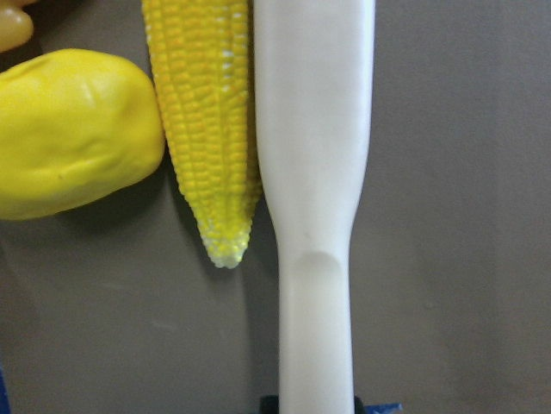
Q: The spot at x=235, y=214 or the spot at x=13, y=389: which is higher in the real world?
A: The spot at x=235, y=214
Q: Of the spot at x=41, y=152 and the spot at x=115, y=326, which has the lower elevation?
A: The spot at x=115, y=326
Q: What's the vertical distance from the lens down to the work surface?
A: Around 19.9 cm
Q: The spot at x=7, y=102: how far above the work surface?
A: Around 5.3 cm
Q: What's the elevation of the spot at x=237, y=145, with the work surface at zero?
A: Around 4.0 cm
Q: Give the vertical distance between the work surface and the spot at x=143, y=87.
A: Around 3.3 cm
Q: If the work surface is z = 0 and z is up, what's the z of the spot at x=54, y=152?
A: Around 5.1 cm
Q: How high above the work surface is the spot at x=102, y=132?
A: Around 4.7 cm
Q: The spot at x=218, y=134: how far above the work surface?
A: Around 4.1 cm
